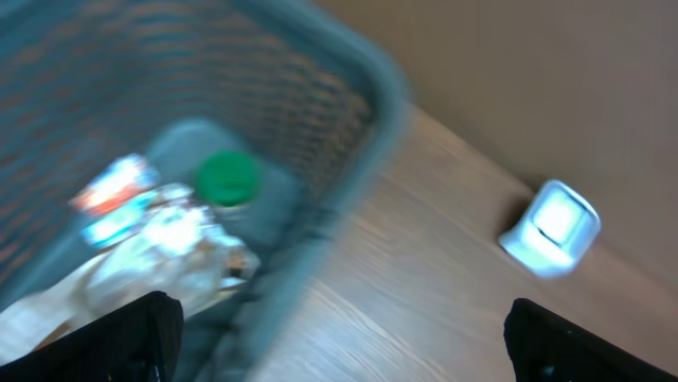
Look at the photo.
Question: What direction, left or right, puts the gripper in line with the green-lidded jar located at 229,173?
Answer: I'm going with left.

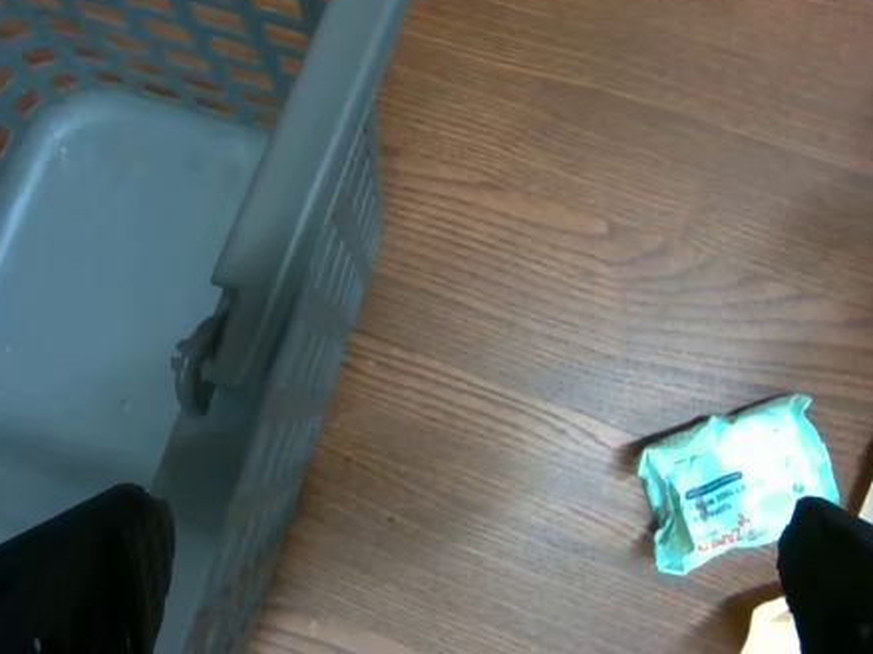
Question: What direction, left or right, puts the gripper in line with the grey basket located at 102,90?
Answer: I'm going with left.

